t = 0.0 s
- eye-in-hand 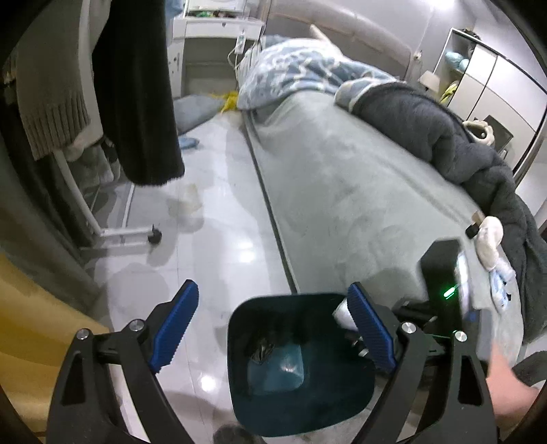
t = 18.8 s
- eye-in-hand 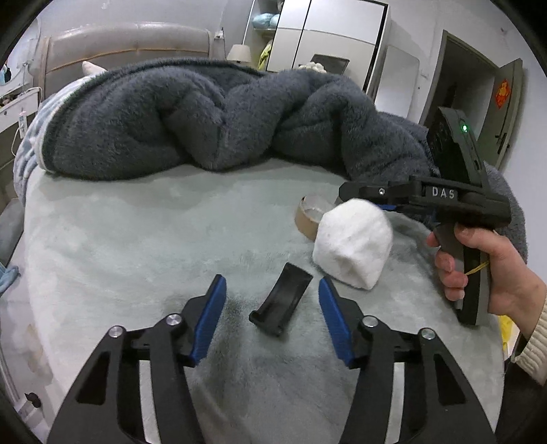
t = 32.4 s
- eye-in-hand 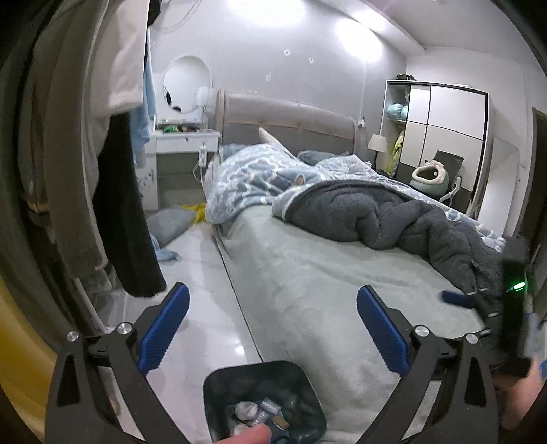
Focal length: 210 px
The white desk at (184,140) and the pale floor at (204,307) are 46.2 inches apart.
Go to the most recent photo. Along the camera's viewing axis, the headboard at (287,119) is 68.9 inches out.
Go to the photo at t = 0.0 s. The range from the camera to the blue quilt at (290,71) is 22.4 inches.
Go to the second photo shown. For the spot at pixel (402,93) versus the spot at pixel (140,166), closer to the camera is the spot at pixel (140,166).
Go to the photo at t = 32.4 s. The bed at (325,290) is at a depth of 16.5 inches.
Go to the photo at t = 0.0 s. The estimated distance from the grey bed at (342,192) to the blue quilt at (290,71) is 19.9 inches.
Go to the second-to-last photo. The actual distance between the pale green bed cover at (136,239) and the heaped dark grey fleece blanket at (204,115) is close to 6.6 inches.
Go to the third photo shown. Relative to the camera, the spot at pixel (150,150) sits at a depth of 50.2 inches.
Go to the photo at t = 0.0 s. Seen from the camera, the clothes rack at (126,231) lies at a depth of 21.2 inches.
